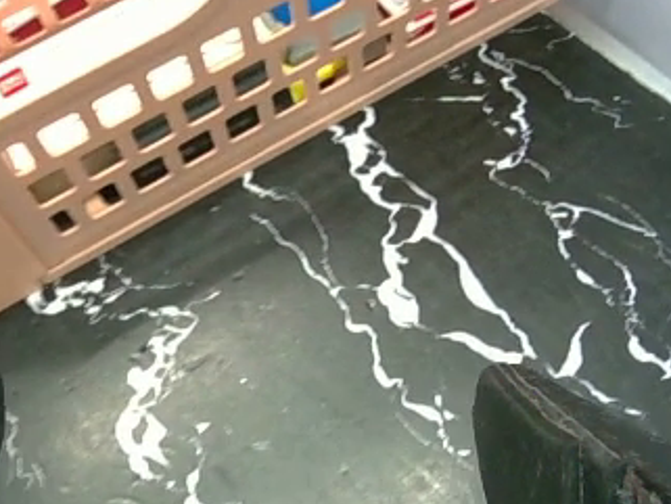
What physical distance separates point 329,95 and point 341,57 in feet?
0.064

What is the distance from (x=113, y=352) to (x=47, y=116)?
3.72 inches

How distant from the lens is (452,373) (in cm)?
29.4

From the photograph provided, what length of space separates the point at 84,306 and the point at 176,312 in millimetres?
38

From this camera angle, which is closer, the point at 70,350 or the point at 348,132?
the point at 70,350

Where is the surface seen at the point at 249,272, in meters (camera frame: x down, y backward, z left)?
(0.008, -0.319, 0.034)

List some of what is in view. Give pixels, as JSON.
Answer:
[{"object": "orange mesh trays", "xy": [34, 51]}]

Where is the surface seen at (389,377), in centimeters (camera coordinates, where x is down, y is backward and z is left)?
(4.5, -29.5, -1.9)

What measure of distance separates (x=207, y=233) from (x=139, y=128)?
0.169ft

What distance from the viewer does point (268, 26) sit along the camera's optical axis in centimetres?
31.4

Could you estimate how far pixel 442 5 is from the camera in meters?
0.331

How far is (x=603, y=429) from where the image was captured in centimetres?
10.8

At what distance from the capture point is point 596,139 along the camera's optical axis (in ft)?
1.107

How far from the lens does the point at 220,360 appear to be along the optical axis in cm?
30.3

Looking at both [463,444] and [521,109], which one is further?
[521,109]

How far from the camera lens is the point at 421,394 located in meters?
0.291

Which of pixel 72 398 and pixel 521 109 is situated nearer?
pixel 72 398

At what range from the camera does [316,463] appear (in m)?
0.282
